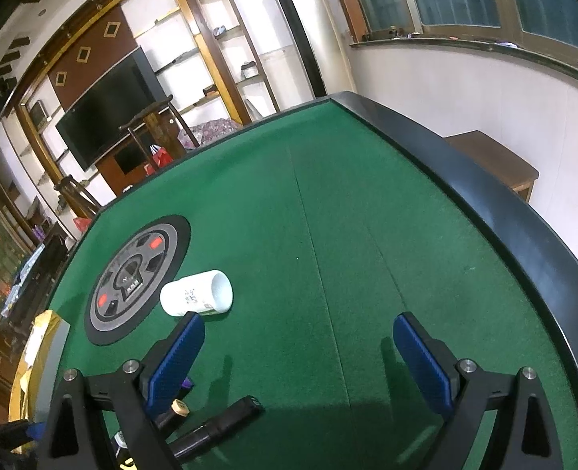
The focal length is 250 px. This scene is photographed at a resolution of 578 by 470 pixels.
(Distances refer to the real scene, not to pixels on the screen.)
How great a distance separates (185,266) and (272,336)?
0.468 feet

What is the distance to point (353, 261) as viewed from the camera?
7.06 inches

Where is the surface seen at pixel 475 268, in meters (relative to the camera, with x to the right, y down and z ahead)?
(0.128, 0.022, 0.132)

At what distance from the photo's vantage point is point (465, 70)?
0.64 m

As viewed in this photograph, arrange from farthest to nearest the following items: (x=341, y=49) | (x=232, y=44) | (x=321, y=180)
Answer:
(x=232, y=44), (x=341, y=49), (x=321, y=180)

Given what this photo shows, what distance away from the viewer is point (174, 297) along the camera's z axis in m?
0.18

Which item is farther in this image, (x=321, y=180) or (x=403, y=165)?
(x=321, y=180)

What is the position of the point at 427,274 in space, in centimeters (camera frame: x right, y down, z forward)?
(9.4, 2.6, 14.7)

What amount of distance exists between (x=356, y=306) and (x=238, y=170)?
0.31 meters

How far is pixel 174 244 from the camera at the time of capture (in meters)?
0.29

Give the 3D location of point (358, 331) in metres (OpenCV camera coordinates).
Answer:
(0.042, 0.059, 0.139)

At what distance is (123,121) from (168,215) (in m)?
2.14

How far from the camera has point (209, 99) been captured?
73.39 inches

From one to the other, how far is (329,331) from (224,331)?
0.08 metres

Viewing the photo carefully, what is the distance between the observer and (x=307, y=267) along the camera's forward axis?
0.630 feet

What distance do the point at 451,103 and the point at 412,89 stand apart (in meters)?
0.32

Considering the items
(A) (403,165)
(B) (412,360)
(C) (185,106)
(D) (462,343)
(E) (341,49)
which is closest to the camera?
(B) (412,360)

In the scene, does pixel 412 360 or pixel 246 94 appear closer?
pixel 412 360

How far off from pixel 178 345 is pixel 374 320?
11.3 cm

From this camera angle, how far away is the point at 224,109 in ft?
6.40

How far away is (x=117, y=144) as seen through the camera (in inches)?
73.90

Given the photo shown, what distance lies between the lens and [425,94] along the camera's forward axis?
3.286ft

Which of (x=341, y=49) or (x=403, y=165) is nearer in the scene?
(x=403, y=165)
